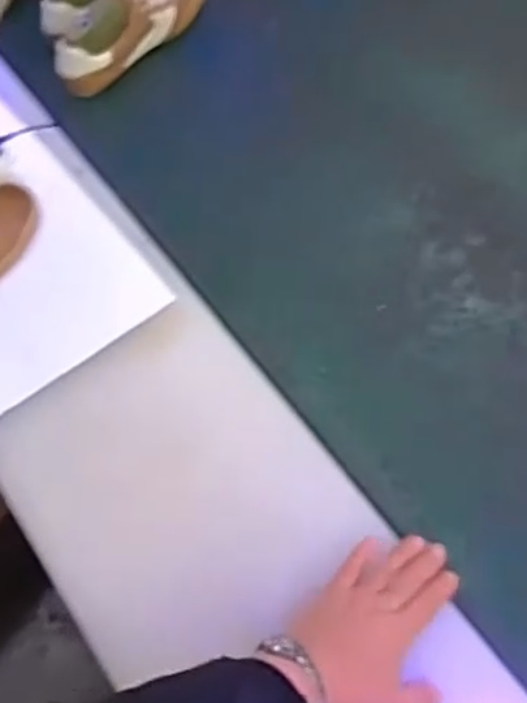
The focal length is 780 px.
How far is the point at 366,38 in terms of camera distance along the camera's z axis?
103.4 cm

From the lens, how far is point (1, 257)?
0.745 meters

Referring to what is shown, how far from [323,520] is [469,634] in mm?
137

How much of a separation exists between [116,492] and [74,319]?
0.175 meters

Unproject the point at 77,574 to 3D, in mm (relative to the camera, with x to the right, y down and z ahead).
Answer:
(-146, 170, 619)

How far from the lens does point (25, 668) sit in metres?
1.359

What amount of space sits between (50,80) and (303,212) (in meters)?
0.355

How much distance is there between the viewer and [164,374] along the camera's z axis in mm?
705

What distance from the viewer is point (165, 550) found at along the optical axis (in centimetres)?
64.0

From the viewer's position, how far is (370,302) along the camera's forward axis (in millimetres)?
858

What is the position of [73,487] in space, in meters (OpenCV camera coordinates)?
(-0.157, 0.110, 0.647)

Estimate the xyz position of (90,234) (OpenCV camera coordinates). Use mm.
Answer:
(-173, -117, 755)

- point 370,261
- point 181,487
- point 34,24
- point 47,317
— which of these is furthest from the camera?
point 34,24

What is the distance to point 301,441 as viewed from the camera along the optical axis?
68.8cm

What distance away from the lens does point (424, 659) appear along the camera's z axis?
2.100 feet

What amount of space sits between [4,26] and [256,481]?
671mm

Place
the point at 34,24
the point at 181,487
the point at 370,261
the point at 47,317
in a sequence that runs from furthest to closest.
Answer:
the point at 34,24 > the point at 370,261 > the point at 47,317 > the point at 181,487

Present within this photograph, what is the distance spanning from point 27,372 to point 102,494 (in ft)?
0.465

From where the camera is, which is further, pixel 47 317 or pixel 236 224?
pixel 236 224

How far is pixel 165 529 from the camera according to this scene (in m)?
0.648

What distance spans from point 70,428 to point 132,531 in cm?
10.0

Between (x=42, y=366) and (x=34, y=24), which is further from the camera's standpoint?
(x=34, y=24)

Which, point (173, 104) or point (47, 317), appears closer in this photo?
point (47, 317)
